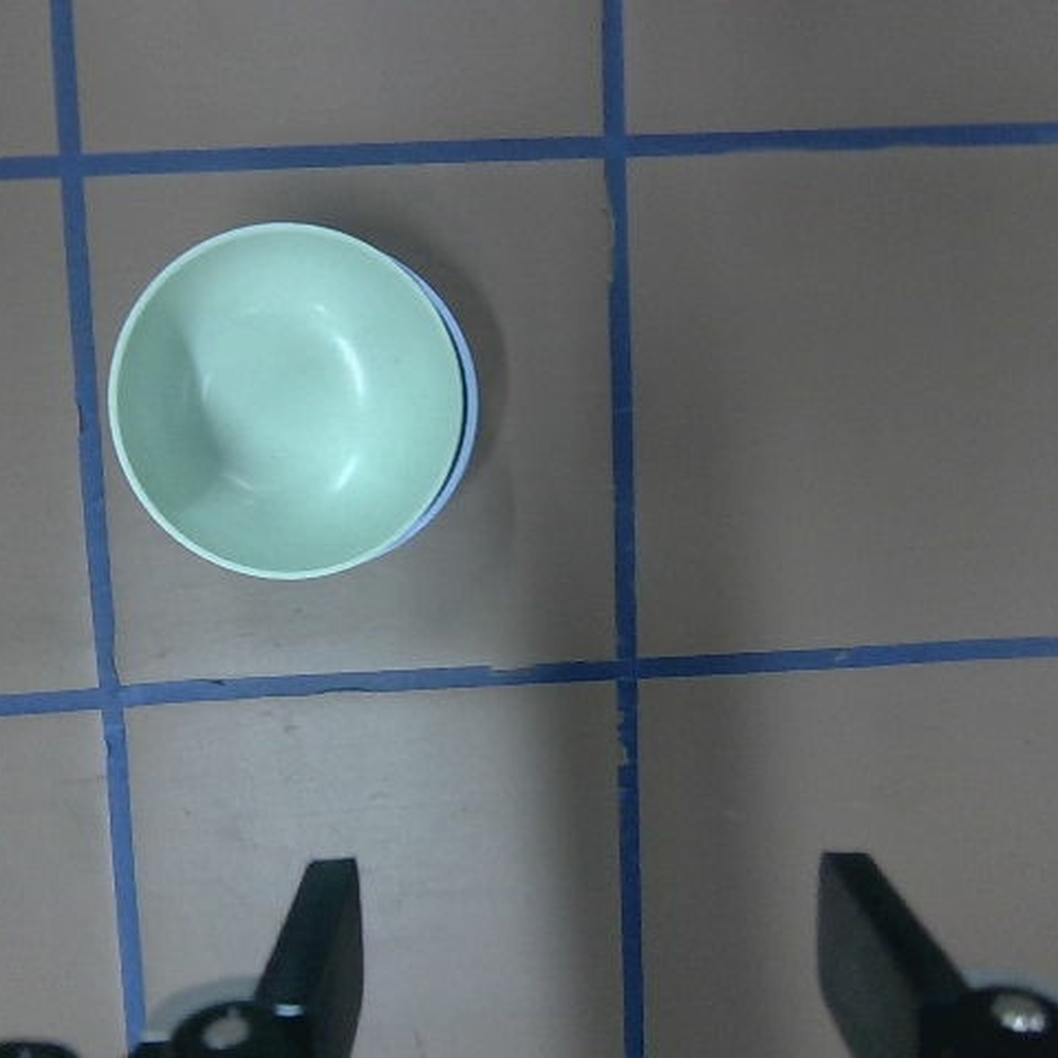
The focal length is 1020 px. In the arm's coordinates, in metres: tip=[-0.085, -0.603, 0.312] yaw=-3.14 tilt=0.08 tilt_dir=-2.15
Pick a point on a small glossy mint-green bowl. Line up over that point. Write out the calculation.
Small glossy mint-green bowl: at (287, 386)
Spot straight below the gripper: (510, 621)
Offset right in the image ≈ -0.097 m
Offset up in the image ≈ 0.109 m
Image right, in the arm's axes = (cos(yaw), sin(yaw)) = (cos(-3.14), sin(-3.14)) = (-1.000, -0.002)
Image up, in the arm's axes = (-sin(yaw), cos(yaw)) = (0.002, -1.000)
Move = offset right · image right + offset up · image up = -0.097 · (-1.000, -0.002) + 0.109 · (0.002, -1.000) = (0.097, -0.109) m
New position = tip + move = (-0.085, -0.603) + (0.097, -0.109) = (0.012, -0.712) m
Distance to move = √(0.097² + (-0.109)²) = 0.146 m
Already lined up (within 0.02 m)? 0.146 ≥ 0.02, so no
